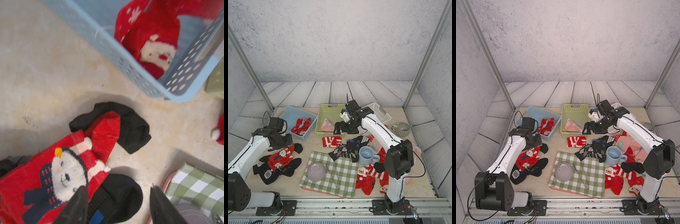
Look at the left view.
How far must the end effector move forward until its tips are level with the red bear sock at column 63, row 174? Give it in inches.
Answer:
1.8 in
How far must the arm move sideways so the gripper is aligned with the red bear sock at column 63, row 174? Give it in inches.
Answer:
Left 2.5 in
